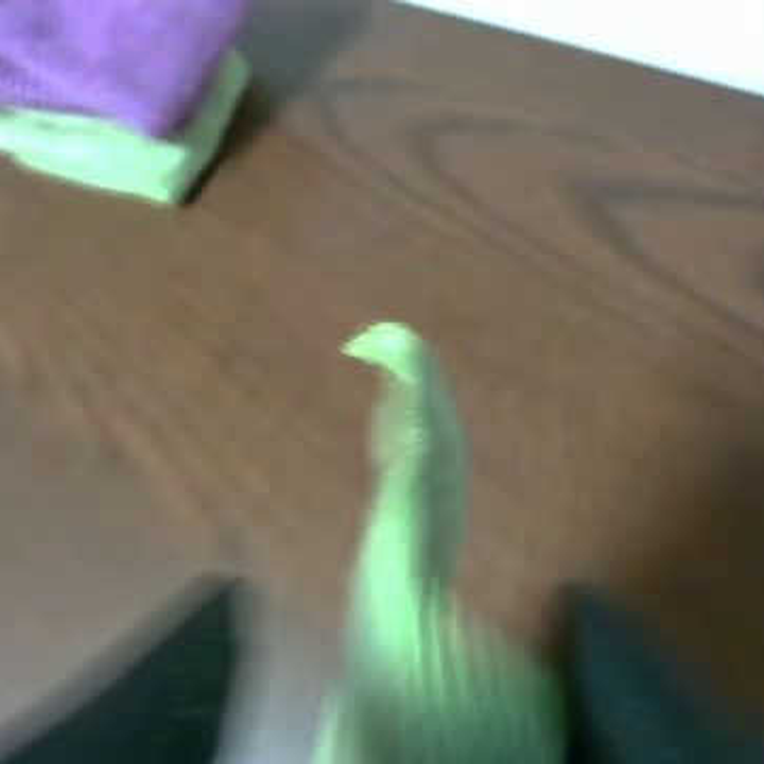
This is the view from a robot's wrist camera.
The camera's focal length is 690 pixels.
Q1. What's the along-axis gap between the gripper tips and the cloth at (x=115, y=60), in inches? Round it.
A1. Estimated 13 inches.

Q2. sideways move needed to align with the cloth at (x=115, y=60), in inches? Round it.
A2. From here, 6 inches left.

